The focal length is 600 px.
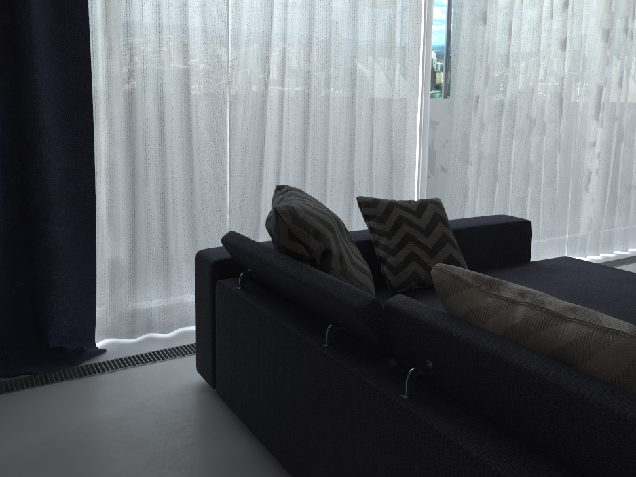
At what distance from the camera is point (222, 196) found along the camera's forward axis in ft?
8.93

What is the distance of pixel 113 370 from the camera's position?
2352mm

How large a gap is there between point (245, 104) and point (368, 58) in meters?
0.72

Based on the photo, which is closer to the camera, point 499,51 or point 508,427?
point 508,427

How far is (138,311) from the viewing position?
2.63 m

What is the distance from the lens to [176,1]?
243cm

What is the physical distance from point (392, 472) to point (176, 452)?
0.82 metres

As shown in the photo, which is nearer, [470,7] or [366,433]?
[366,433]

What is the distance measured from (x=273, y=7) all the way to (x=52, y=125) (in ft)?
3.52

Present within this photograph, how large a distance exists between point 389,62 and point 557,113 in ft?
4.34

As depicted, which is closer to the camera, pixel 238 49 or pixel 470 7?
pixel 238 49

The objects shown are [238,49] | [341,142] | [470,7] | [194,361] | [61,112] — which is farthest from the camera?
[470,7]

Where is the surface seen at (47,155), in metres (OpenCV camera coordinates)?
(-1.02, -0.31, 2.22)

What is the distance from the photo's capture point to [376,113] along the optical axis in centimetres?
312

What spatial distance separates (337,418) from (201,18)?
71.0 inches

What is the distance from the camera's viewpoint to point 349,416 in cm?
140

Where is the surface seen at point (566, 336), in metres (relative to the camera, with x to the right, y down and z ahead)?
(0.41, 0.16, 1.02)

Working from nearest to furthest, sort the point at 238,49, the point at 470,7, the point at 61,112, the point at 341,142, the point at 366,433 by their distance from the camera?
1. the point at 366,433
2. the point at 61,112
3. the point at 238,49
4. the point at 341,142
5. the point at 470,7

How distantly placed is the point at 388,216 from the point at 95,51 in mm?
1326

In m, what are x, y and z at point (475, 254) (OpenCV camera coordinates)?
(0.71, 0.07, 2.72)

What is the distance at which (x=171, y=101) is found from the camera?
100 inches

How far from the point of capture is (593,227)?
419 cm

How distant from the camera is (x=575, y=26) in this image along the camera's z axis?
3693 millimetres
